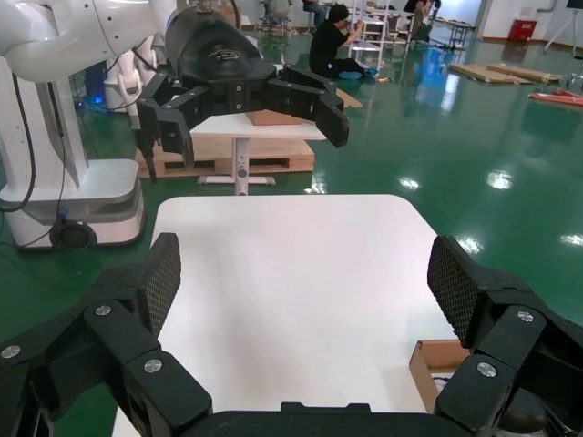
closer one (the spot at (440,331), the box at (433,353)) = box at (433,353)
the spot at (417,273) z distance from camera (centimetres) = 76.6
measured depth of the spot at (271,167) (centimetres) = 305.3
the spot at (333,340) observed depth (centimetres) = 62.4
measured depth of the spot at (262,256) (centimetres) = 79.6
viewer distance to the spot at (384,322) (centimetres) = 65.8
the spot at (250,246) camera distance (centimetres) = 82.2
